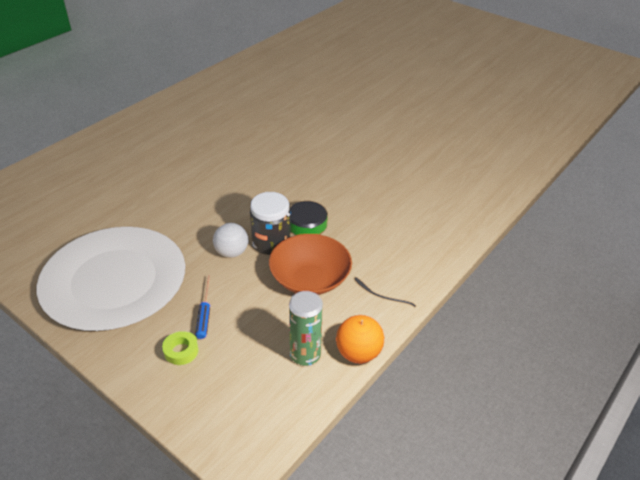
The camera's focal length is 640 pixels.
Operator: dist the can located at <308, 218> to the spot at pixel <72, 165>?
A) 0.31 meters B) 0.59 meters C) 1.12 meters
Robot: B) 0.59 meters
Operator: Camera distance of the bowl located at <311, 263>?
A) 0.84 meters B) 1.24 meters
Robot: B) 1.24 meters
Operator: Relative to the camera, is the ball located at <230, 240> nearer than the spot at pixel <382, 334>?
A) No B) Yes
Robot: A) No
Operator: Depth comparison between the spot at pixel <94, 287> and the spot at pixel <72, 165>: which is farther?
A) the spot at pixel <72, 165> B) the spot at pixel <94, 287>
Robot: A) the spot at pixel <72, 165>
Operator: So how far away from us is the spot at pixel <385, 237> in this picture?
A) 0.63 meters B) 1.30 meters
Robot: B) 1.30 meters
